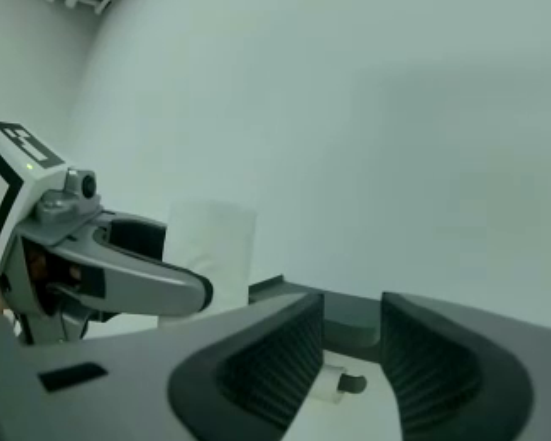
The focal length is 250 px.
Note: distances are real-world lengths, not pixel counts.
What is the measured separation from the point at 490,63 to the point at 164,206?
0.666m

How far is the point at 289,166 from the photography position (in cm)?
37.4

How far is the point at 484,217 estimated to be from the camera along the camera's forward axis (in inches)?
8.53

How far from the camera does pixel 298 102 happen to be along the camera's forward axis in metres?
0.364

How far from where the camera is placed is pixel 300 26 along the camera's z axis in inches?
14.32

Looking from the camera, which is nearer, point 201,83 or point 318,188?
point 318,188

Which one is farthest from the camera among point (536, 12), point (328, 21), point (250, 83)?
point (250, 83)

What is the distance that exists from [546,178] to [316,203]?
0.287 meters

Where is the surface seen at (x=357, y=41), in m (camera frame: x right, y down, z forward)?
(0.107, -0.260, 0.299)

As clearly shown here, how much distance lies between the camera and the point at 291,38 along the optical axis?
375mm

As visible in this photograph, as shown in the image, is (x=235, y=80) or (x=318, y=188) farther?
(x=235, y=80)

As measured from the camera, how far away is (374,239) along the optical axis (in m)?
0.297

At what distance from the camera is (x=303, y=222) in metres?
0.360

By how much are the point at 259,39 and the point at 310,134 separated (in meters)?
0.246

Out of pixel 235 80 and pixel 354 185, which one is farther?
pixel 235 80

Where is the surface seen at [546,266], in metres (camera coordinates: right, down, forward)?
(0.274, 0.066, 0.175)

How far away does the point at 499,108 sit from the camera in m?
0.194

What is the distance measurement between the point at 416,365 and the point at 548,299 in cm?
25.1

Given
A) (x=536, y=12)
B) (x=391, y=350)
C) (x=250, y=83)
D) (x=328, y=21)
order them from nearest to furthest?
(x=391, y=350), (x=536, y=12), (x=328, y=21), (x=250, y=83)

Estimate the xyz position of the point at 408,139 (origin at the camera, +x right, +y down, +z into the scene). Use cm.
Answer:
(15.6, -9.5, 26.5)

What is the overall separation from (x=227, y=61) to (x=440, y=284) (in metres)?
0.547

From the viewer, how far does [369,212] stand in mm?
300

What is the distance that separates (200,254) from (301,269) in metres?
0.214
